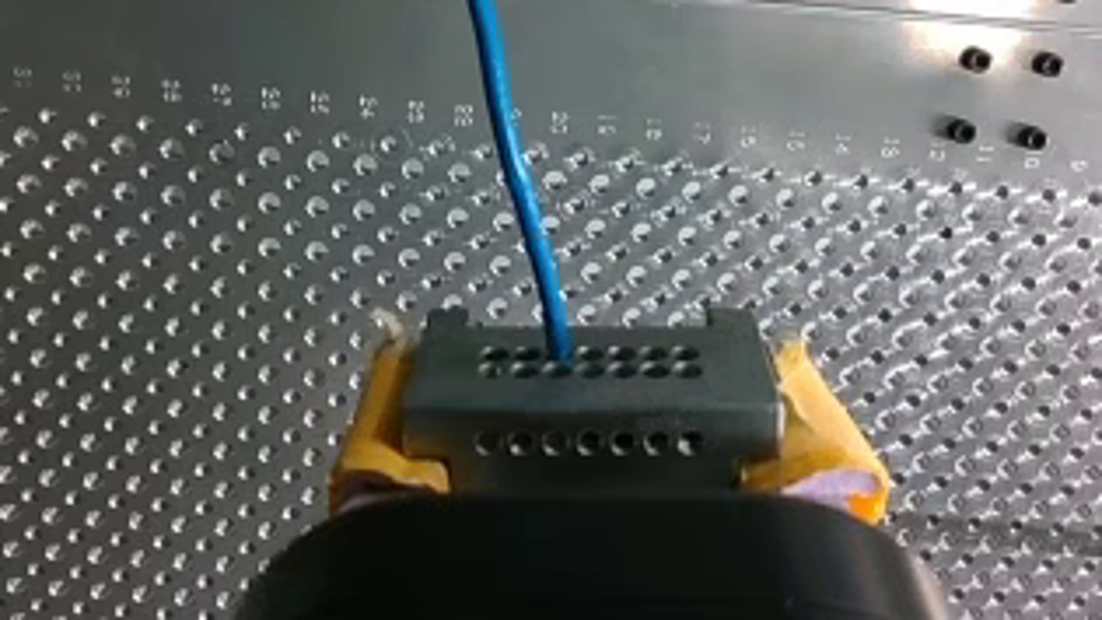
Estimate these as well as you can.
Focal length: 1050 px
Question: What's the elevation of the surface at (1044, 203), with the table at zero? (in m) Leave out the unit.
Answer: 0.000

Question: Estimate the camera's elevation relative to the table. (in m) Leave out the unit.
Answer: 0.433

